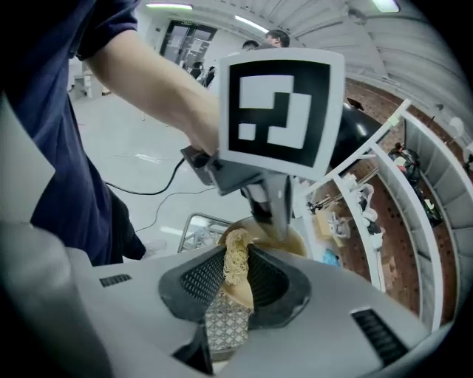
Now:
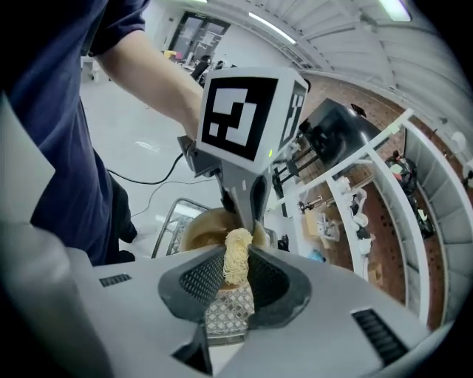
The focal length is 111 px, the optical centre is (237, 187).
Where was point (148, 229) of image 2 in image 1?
[158, 244]
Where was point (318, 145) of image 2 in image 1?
hidden
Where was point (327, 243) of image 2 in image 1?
[339, 241]
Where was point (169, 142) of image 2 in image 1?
[170, 154]
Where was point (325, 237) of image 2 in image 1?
[337, 235]
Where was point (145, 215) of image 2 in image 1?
[153, 230]
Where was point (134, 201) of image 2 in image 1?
[140, 216]
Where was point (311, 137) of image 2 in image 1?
hidden
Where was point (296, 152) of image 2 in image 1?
hidden
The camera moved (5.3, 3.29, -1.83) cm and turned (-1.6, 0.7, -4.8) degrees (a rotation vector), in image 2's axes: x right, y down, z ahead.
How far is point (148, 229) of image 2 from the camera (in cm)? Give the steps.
Same point in image 1: (158, 244)
Lens distortion: too large to triangulate
Depth ≈ 72.9 cm
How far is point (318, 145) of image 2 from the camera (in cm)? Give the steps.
Same point in image 1: hidden, so can't triangulate
Depth ≈ 114.9 cm
